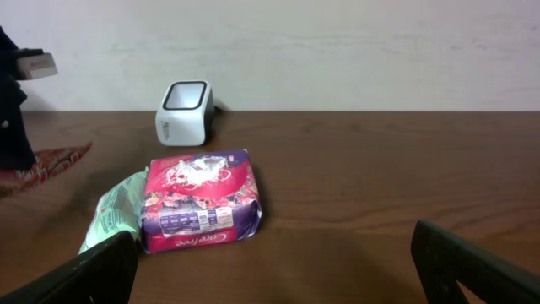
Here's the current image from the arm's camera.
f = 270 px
> narrower than 5.3 cm, the pink-and-purple packet at pixel <201, 208>?
no
